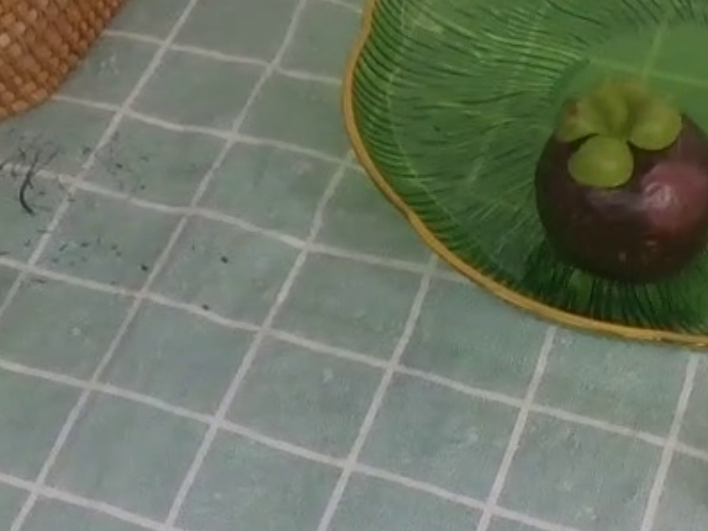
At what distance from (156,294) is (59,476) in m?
0.078

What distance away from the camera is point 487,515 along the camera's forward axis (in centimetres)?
52.0

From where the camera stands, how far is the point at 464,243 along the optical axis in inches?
22.60

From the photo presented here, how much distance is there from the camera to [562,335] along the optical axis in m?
0.558

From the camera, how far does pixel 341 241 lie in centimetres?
59.2

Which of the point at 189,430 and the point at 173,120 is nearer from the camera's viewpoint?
the point at 189,430

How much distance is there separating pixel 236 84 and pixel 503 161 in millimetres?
116

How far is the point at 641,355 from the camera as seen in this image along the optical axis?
21.67 inches

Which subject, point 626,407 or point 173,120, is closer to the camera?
point 626,407

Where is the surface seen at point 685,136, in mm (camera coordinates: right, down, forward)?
(109, -43, 532)

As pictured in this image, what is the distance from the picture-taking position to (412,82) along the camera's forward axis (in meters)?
0.613

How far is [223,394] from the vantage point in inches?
21.94

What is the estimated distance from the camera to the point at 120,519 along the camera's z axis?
1.744ft

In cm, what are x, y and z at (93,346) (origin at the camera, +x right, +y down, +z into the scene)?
(-9.2, 2.9, 57.4)

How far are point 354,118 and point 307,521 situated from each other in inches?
5.71

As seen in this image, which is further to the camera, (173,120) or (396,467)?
(173,120)

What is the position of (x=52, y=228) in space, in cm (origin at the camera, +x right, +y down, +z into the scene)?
(-11.4, -1.4, 60.9)

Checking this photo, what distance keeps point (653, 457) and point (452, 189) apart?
0.420 feet

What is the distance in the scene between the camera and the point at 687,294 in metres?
0.557

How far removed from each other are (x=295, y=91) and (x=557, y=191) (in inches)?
5.54

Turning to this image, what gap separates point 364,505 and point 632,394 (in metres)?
0.097
